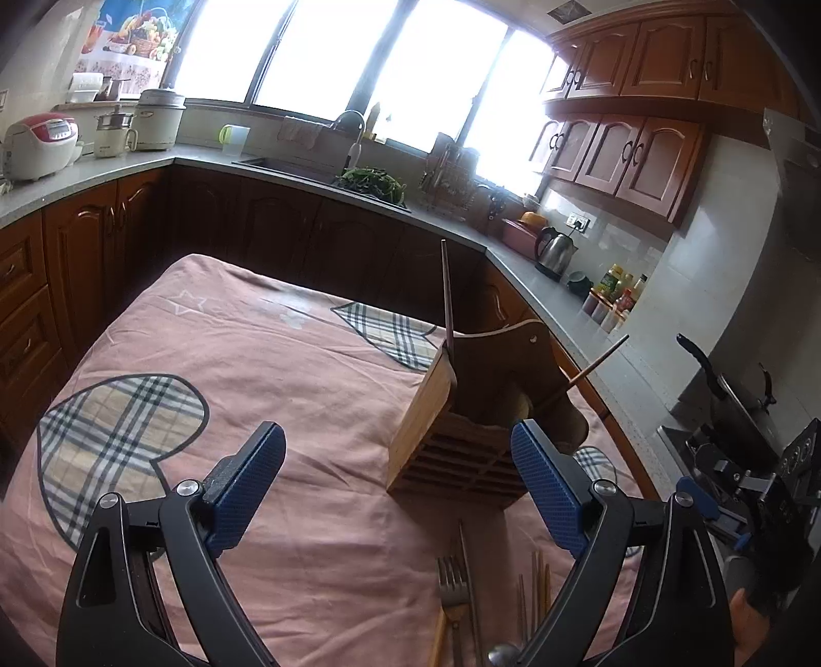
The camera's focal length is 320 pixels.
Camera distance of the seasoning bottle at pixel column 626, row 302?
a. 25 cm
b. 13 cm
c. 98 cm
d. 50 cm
c
